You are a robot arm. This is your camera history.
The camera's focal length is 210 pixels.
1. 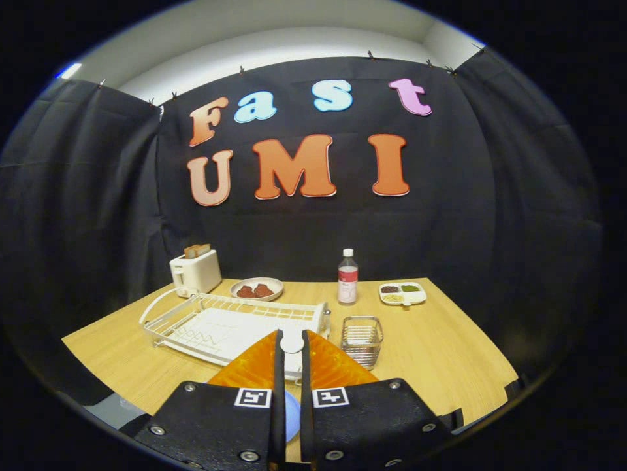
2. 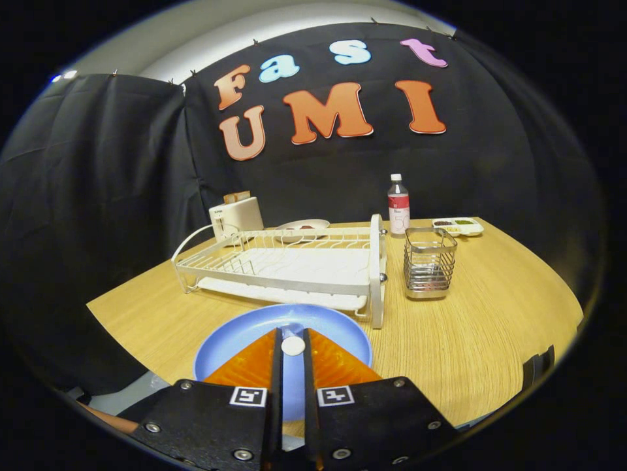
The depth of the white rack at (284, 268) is 18 inches.
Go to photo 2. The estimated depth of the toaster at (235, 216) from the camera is 27 inches.
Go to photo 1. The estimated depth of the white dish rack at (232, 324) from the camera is 19 inches.
